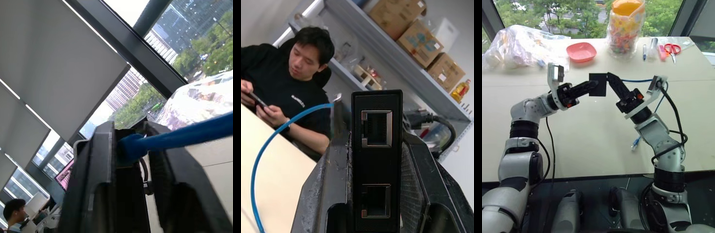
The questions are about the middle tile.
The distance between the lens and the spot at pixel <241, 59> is 94.9 cm.
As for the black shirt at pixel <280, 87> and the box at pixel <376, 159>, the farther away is the black shirt.
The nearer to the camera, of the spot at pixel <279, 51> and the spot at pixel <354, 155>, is the spot at pixel <354, 155>.
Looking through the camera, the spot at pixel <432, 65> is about 157.7 cm away.
